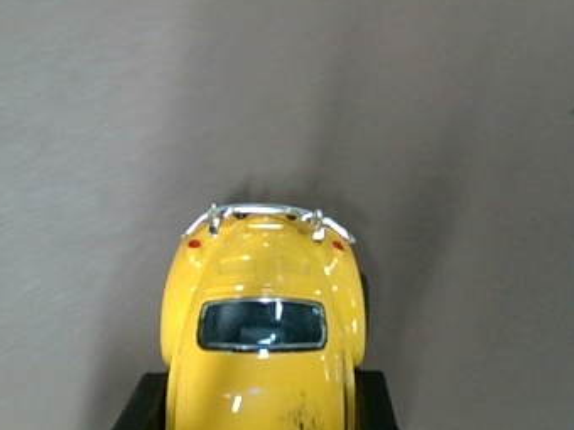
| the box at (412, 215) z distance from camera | No box in this image |
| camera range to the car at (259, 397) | 13.9 centimeters |
